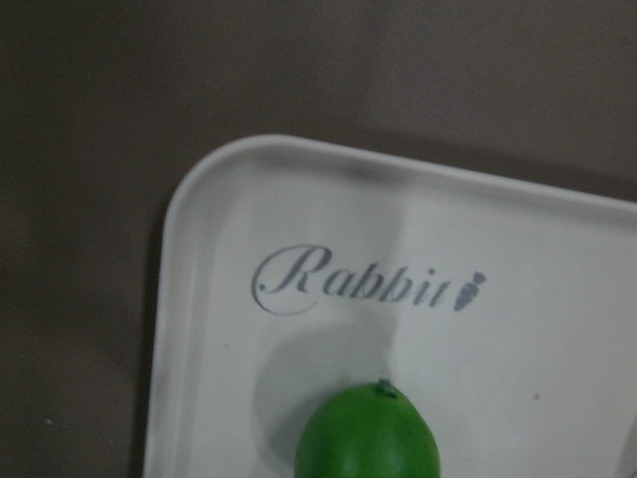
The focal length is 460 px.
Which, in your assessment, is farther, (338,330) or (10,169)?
(338,330)

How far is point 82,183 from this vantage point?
0.475 ft

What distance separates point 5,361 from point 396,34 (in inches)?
6.72

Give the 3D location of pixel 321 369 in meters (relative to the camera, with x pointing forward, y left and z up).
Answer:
(0.179, -0.001, -0.050)

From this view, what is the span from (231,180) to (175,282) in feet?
0.128

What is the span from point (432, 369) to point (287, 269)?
0.247 ft

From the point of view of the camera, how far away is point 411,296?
0.176 meters

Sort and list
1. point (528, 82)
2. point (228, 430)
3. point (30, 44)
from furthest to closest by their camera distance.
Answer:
point (228, 430)
point (528, 82)
point (30, 44)

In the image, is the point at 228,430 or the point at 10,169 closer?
the point at 10,169

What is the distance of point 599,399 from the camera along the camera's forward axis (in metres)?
0.209

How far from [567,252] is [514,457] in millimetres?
99

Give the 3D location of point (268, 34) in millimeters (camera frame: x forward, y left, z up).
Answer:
(141, 15, 63)

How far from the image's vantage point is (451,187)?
6.51 inches

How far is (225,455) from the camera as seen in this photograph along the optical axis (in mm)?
184

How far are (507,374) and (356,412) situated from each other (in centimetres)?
8.4

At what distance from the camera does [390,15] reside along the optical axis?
146 millimetres

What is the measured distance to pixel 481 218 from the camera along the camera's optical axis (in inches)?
6.73

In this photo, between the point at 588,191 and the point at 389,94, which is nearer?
the point at 389,94

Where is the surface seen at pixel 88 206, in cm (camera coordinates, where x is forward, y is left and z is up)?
(14.7, 7.3, 1.1)

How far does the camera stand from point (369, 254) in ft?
0.551

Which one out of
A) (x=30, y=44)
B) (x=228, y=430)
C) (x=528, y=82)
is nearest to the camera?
(x=30, y=44)

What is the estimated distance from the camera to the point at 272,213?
0.157 metres

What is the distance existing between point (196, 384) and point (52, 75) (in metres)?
0.113
